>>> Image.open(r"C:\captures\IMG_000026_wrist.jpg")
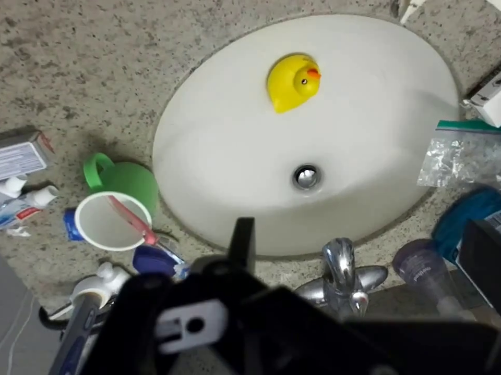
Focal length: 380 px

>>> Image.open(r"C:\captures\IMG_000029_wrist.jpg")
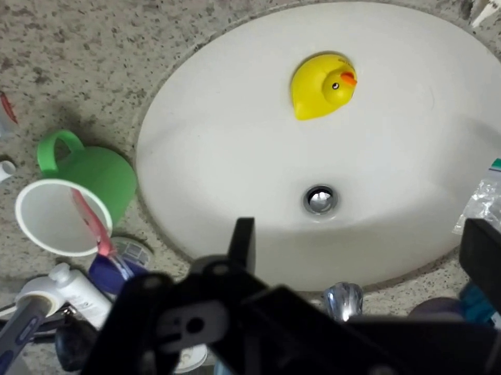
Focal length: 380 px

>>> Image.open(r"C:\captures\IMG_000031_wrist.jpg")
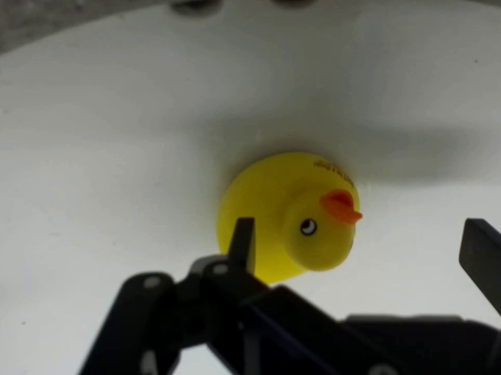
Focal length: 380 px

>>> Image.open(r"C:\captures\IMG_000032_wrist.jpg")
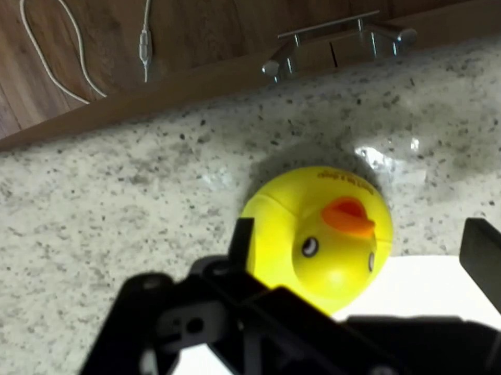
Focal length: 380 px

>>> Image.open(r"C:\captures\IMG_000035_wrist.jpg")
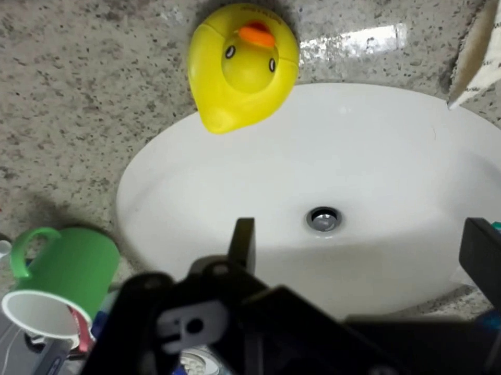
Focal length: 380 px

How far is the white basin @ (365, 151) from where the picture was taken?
approximately 33cm
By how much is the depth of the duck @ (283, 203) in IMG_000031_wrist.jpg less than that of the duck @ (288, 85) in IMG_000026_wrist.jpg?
30cm
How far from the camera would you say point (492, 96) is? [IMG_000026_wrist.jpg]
approximately 44cm
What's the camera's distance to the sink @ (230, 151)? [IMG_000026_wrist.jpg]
approximately 52cm
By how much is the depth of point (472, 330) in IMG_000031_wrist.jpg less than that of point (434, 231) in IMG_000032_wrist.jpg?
10cm
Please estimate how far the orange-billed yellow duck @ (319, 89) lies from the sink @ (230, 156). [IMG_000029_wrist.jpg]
approximately 12cm
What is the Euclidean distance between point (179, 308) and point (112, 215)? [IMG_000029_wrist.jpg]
approximately 25cm
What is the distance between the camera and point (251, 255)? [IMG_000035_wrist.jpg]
approximately 14cm
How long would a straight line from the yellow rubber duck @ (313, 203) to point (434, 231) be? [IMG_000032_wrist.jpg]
approximately 8cm
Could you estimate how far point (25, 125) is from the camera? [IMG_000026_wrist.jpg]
approximately 45cm
